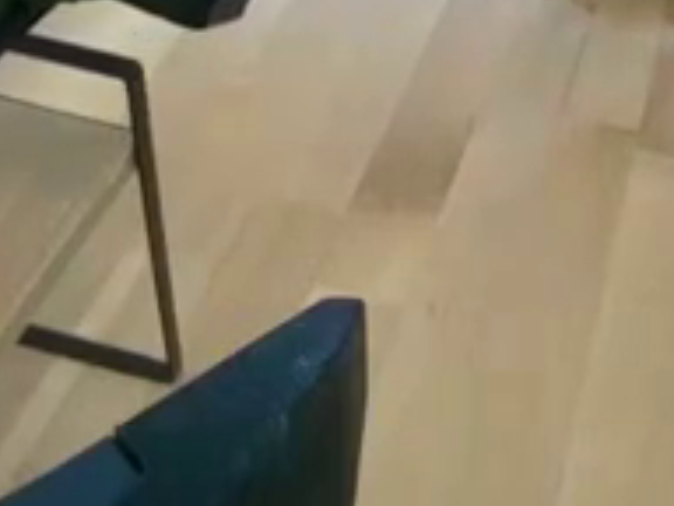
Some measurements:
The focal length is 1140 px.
**Estimate the distance between the camera and the spot at pixel <566, 483>. Use inches.**
~19.8 inches

**From the camera's viewpoint, is the spot at pixel <577, 170> closer in than the spot at pixel <665, 458>?**
no

**Which is more close to camera, the spot at pixel <250, 240> or the spot at pixel <433, 430>?**
the spot at pixel <433, 430>

**How much distance separates the camera from the spot at pixel <423, 493>? Use inches.**
~19.6 inches

**What depth would a depth sensor at the camera report for the spot at pixel <394, 437>? Use inches.**
~20.4 inches

**how far away is the spot at pixel <250, 240> from the spot at pixel <577, 170>
Use inches.**
~7.6 inches

**Let me check the distance from the spot at pixel <423, 493> to the spot at pixel <433, 430>. Use inches.**
~1.3 inches

